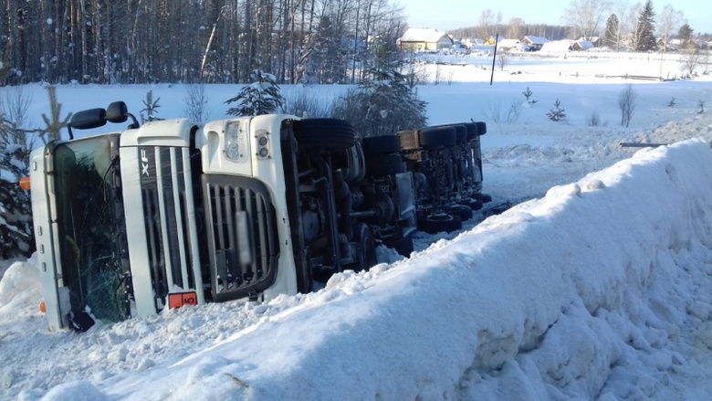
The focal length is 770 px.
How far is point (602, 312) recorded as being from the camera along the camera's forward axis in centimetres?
458

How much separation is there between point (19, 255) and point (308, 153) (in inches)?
236

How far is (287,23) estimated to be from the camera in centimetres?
4722

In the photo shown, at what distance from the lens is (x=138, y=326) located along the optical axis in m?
5.49

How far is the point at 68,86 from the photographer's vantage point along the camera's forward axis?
32.8 meters

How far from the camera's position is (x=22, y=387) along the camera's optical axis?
15.8 ft

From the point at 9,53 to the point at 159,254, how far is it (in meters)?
12.2

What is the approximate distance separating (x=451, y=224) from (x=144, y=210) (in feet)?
22.6

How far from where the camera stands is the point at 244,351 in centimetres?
301

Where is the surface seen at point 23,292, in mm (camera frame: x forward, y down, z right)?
(7504, 901, -3250)

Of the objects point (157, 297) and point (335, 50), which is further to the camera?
point (335, 50)

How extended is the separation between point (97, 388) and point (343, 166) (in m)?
4.66

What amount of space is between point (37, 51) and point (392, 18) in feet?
92.8

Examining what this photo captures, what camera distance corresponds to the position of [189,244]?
591 cm

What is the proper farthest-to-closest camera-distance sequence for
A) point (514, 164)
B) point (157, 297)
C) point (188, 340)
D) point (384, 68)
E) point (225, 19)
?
point (225, 19), point (384, 68), point (514, 164), point (157, 297), point (188, 340)

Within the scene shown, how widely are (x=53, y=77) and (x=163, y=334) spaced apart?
33019mm

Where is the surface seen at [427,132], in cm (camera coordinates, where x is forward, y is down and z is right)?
(1209, -106, 113)

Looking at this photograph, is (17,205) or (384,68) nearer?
(17,205)

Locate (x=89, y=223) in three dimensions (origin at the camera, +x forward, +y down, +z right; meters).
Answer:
(6.32, 0.19, -2.20)

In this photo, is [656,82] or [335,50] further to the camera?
[656,82]

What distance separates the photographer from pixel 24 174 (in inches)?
461

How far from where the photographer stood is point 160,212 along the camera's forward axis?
594 cm

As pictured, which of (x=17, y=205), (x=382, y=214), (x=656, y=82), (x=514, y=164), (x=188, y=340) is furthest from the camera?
(x=656, y=82)
